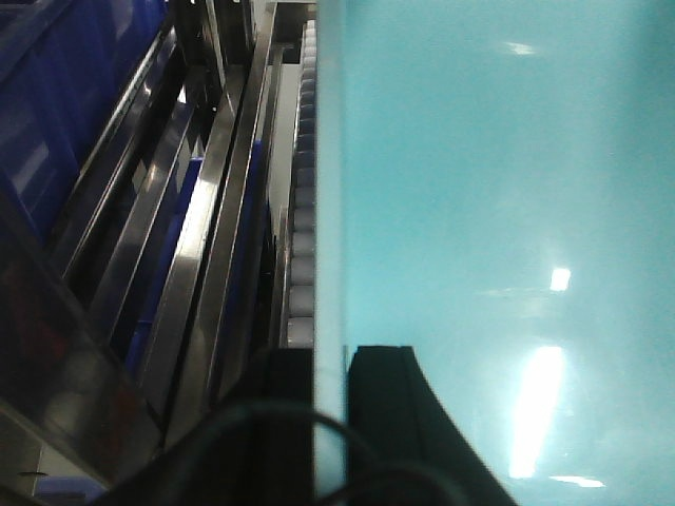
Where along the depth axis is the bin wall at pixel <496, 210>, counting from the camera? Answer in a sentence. I'd say 208 mm.
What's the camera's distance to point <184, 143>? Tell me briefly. 678 mm or so.
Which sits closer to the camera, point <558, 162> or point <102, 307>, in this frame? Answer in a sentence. That's point <558, 162>.
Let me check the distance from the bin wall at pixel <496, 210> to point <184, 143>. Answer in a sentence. It comes to 542 mm.
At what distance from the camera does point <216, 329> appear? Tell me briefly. 444 mm or so.
